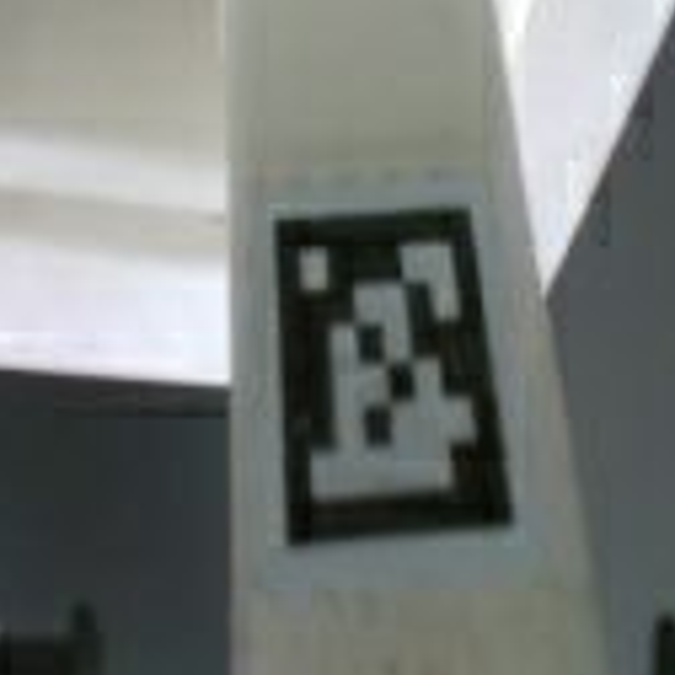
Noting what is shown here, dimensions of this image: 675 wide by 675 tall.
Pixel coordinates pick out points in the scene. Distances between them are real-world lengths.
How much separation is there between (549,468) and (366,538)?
1.8 cm

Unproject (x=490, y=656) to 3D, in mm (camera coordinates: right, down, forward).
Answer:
(13, 15, 75)

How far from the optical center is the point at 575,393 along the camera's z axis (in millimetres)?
223

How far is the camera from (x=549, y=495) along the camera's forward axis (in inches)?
3.14

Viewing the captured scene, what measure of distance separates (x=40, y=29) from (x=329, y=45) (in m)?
0.06

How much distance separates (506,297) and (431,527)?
0.055 feet

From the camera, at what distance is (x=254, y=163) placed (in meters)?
0.09

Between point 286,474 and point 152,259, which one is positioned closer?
point 286,474

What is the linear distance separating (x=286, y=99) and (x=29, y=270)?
6.0 cm

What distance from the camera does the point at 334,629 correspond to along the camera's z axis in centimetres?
6.9

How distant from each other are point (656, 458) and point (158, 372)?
0.515ft

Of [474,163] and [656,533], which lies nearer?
[474,163]

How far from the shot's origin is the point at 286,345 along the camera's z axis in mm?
83

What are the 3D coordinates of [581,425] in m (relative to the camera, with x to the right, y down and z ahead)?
(0.066, 0.013, 0.232)

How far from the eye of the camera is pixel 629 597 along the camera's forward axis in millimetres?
290

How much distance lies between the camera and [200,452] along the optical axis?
218 mm

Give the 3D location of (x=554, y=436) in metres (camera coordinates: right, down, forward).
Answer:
(0.021, 0.005, 0.081)

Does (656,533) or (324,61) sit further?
(656,533)

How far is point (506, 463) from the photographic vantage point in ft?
0.26

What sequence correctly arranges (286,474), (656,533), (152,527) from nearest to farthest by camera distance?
(286,474), (152,527), (656,533)

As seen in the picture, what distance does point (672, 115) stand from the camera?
0.572 feet

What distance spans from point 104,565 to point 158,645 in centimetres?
3.6

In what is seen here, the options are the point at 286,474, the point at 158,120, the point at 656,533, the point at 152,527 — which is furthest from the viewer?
the point at 656,533
